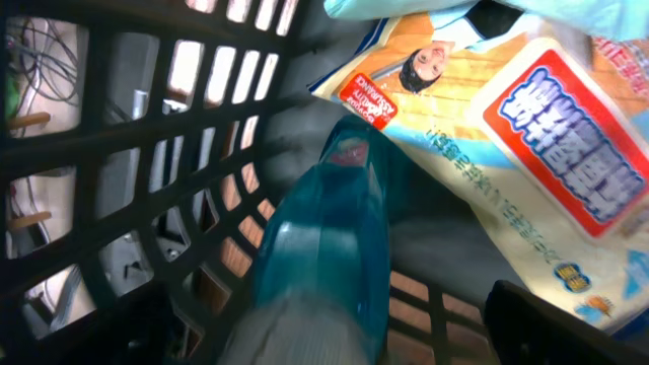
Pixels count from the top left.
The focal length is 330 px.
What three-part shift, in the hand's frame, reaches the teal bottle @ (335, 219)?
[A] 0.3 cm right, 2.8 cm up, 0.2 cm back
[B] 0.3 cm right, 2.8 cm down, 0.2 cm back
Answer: A
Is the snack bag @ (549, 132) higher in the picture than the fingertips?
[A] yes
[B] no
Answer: A
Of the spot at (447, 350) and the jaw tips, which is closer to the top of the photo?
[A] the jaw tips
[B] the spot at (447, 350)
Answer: A
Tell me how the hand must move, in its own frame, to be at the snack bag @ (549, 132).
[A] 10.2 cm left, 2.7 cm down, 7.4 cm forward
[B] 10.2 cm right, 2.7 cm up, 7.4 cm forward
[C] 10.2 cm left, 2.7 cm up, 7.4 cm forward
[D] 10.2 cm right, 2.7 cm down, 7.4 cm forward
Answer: B
